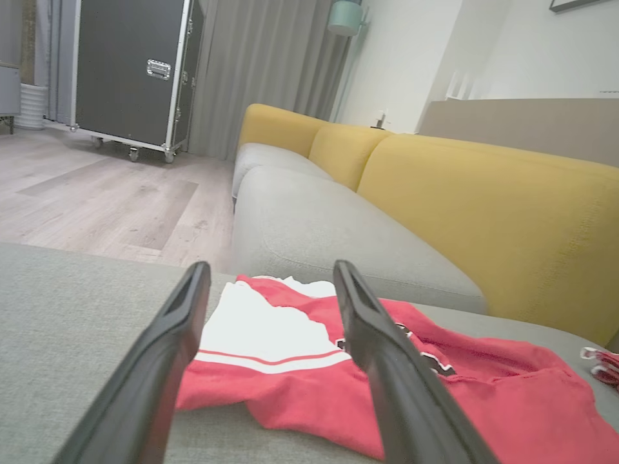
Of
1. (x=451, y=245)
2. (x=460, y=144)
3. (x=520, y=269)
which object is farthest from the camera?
(x=460, y=144)

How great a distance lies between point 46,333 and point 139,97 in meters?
2.42

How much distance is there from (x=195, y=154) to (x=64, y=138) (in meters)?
1.19

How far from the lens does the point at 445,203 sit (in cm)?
105.7

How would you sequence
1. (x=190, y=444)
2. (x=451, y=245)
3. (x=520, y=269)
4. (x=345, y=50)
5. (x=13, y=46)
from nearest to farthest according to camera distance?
(x=190, y=444)
(x=520, y=269)
(x=451, y=245)
(x=13, y=46)
(x=345, y=50)

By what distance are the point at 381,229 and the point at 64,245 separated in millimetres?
1053

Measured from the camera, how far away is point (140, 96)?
2.15m

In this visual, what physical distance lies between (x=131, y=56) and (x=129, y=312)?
244.0 centimetres

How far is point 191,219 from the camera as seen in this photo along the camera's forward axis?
1.56 meters

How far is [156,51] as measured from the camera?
208.7cm

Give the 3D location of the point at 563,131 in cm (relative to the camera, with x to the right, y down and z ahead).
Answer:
(81.3, -32.1, 109.9)

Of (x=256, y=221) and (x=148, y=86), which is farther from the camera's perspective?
(x=148, y=86)

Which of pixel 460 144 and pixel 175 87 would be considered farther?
pixel 175 87

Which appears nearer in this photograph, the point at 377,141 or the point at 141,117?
the point at 377,141

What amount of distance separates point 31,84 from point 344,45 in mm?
2922

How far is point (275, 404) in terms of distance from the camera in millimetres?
206

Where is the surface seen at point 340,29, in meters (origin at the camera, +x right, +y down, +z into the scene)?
(0.272, -1.826, 2.951)

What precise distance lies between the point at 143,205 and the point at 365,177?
3.785 ft

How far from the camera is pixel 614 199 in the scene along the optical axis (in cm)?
68.1

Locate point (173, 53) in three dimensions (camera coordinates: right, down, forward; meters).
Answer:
(-0.939, -1.238, 2.114)

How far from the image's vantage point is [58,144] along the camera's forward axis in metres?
2.17

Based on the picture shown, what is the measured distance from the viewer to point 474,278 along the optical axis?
0.87 m

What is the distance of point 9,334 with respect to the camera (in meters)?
0.21
